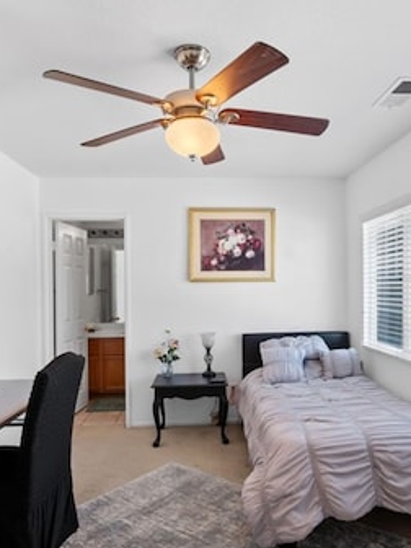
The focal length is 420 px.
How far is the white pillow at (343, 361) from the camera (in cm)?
392.4
